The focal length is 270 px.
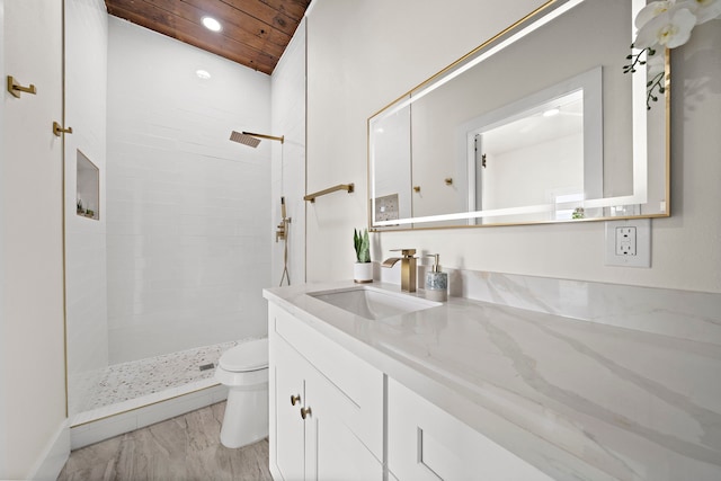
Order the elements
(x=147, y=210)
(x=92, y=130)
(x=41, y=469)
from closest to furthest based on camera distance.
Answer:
(x=41, y=469) < (x=92, y=130) < (x=147, y=210)

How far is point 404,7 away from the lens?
3.86 feet

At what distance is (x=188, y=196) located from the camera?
2412mm

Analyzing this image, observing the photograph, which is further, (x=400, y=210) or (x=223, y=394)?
(x=223, y=394)

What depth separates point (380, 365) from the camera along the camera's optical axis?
49 cm

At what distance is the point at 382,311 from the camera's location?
1.09m

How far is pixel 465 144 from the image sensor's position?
956mm

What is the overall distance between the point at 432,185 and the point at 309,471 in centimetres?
105

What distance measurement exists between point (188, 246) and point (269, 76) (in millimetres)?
1907

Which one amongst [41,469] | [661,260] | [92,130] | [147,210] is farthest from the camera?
[147,210]

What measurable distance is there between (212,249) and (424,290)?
7.23ft

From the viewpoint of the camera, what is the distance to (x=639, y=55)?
58cm

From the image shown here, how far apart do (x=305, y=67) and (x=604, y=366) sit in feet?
7.75

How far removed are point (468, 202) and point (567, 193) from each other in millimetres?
290

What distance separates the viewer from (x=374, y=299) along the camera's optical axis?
1.14 m

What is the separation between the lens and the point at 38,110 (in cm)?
111

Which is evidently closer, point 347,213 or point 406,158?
point 406,158

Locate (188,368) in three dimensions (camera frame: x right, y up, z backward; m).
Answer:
(-1.34, -1.00, -2.10)

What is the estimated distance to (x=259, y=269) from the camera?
2.76 meters

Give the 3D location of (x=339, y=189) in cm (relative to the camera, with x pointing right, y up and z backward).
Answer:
(-12, 30, -157)

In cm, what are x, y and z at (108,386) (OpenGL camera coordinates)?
(-171, -99, -183)

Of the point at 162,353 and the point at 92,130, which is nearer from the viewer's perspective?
the point at 92,130

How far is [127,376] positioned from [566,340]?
2.66m
